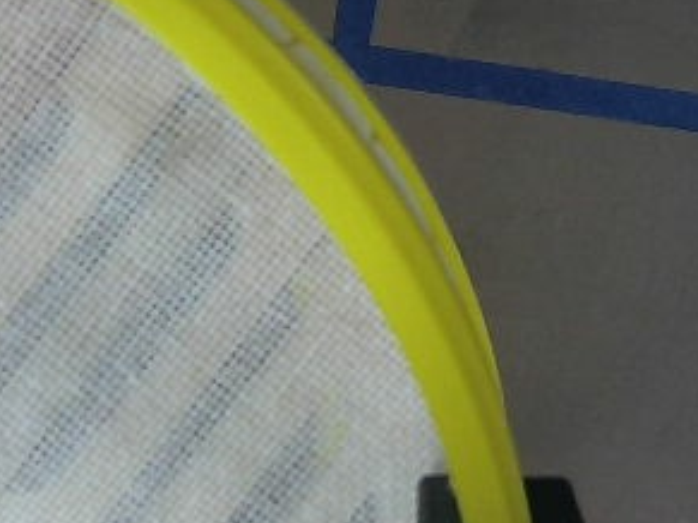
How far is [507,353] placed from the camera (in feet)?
0.987

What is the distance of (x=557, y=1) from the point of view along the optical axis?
0.278 metres

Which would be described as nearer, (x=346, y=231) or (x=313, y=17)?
(x=346, y=231)

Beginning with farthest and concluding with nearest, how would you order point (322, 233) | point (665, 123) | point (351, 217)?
point (665, 123) > point (322, 233) > point (351, 217)

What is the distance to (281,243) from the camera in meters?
0.153

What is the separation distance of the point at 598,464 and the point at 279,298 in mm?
175

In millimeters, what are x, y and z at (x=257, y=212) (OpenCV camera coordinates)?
(-12, -7, 152)

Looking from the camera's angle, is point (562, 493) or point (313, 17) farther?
point (313, 17)

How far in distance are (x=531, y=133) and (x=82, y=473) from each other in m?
0.159

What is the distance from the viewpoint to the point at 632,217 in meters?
0.290

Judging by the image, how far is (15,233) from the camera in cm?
16.0

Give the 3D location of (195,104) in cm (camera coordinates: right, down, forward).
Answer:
(-2.0, -2.1, 14.6)

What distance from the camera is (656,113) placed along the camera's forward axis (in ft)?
0.928

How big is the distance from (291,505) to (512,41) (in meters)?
0.155

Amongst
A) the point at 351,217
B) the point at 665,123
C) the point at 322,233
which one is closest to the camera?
the point at 351,217

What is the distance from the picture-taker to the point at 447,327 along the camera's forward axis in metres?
0.122

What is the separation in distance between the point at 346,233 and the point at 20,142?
0.193 feet

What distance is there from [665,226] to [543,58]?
0.181 feet

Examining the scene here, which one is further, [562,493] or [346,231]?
[562,493]

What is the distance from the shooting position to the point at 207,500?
17.0 centimetres

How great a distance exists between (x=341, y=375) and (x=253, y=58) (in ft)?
0.189

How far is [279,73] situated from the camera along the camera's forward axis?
0.115 metres

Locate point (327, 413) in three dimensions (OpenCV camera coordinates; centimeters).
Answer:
(-0.3, 2.1, 16.1)
